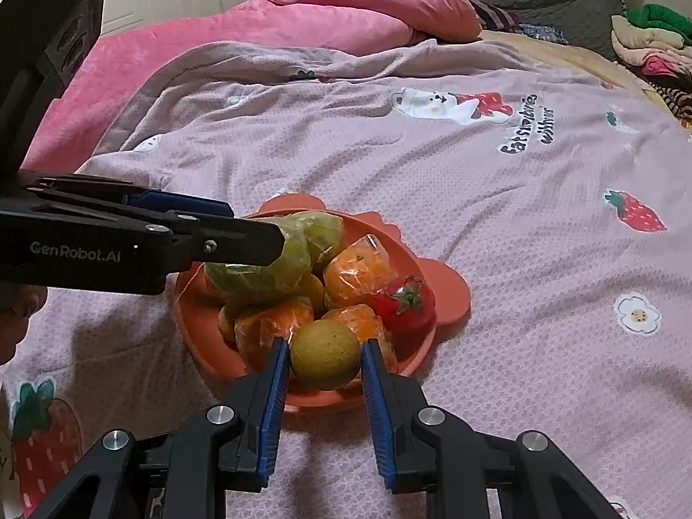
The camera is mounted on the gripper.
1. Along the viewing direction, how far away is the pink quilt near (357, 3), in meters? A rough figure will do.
roughly 0.68 meters
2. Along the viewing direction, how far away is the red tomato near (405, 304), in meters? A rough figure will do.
roughly 0.15 meters
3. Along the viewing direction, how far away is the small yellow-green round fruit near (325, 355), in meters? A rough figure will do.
roughly 0.11 meters
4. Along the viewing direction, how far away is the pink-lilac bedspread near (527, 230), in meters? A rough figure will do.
roughly 0.21 meters
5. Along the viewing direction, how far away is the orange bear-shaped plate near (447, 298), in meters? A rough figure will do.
roughly 0.17 meters
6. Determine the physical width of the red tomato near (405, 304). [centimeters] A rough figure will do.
roughly 3 centimeters
